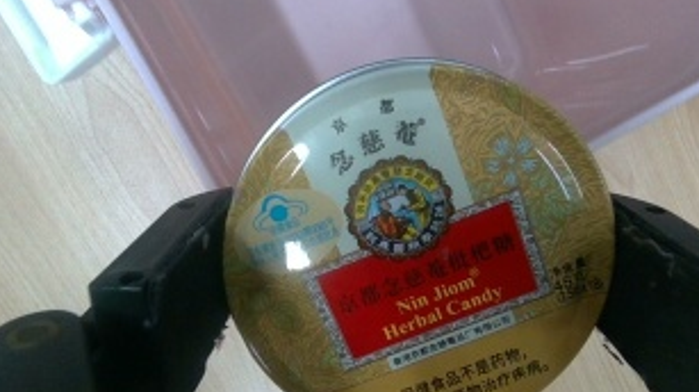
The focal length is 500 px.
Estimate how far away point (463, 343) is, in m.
0.084
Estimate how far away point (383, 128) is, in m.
0.076
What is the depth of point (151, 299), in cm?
6.5
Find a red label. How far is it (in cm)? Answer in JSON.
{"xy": [397, 297], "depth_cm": 8.1}
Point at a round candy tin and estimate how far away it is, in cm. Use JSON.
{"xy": [420, 245], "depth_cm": 8.0}
